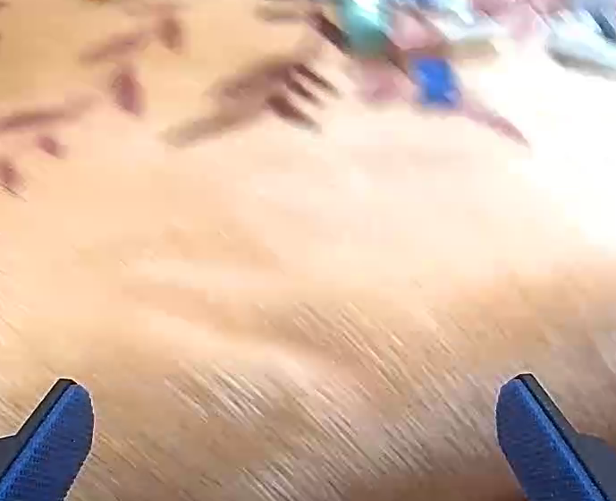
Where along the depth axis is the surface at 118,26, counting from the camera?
32.2 centimeters

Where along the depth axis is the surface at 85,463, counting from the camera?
14.3 centimeters

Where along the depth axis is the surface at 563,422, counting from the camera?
9.2 centimeters

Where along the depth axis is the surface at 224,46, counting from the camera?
31.4 centimeters

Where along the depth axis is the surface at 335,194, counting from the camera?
22.0 centimeters

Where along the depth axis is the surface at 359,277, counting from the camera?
18.7 centimeters

